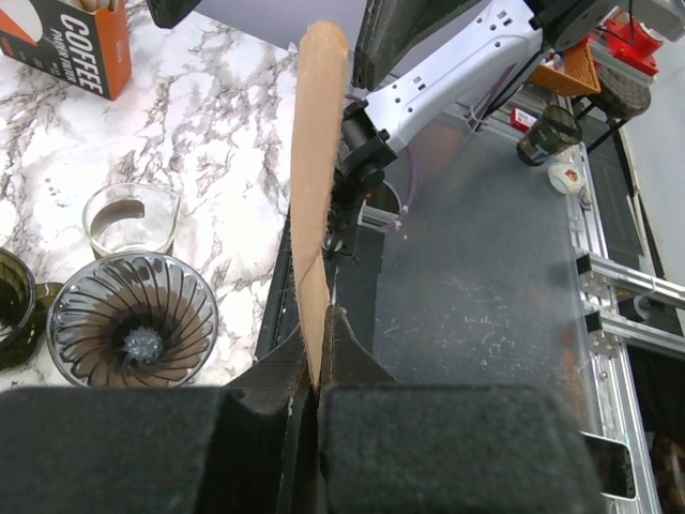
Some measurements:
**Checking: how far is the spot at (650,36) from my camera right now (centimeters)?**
110.1

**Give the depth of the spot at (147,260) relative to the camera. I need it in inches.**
12.6

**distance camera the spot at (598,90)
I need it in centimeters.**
92.0

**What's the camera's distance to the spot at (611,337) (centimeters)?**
70.0

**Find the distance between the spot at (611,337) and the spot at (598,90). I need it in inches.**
22.3

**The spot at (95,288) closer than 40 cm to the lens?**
Yes.

